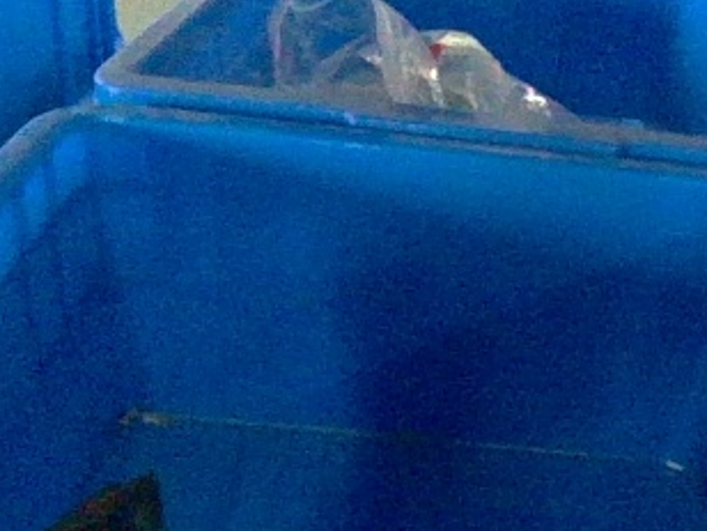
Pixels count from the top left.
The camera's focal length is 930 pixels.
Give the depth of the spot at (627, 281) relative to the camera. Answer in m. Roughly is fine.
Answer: Approx. 0.40 meters.
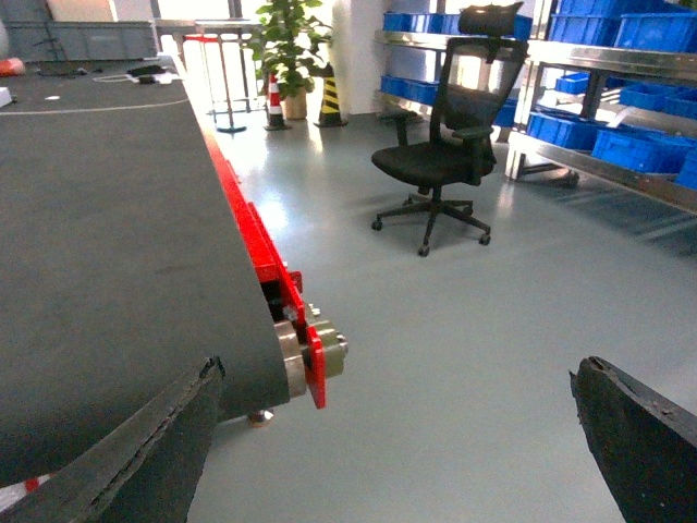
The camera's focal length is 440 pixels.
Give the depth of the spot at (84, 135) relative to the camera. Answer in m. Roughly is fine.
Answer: Approx. 1.13 meters.
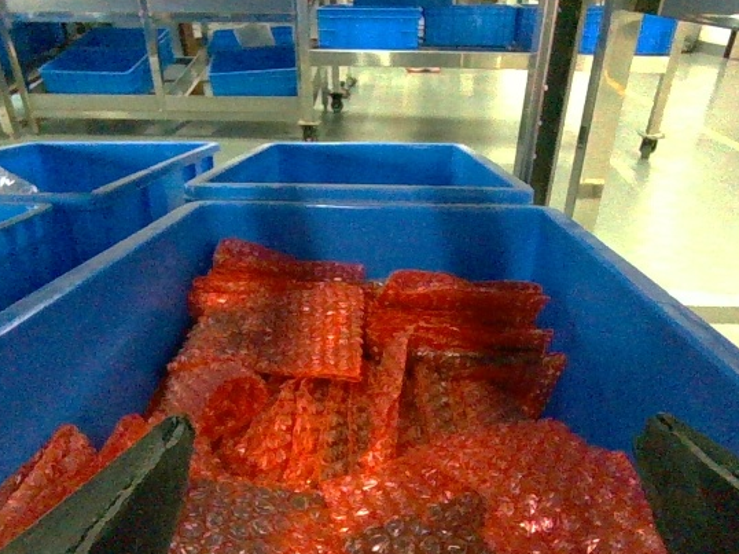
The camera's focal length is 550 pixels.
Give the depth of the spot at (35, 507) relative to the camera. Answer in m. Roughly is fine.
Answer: Approx. 0.23 meters.
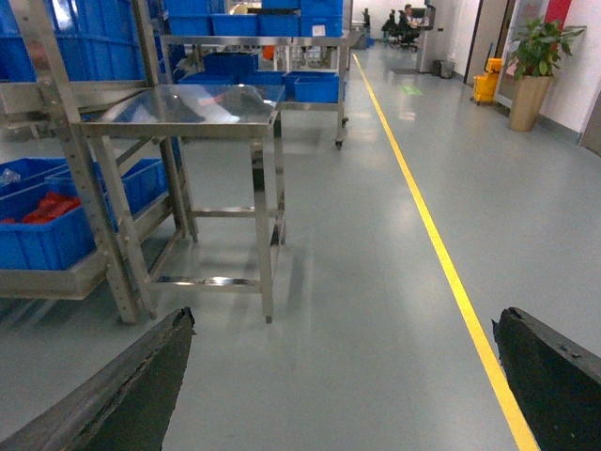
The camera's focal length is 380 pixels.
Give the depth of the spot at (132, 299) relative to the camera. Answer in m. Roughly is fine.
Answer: Approx. 1.40 meters.
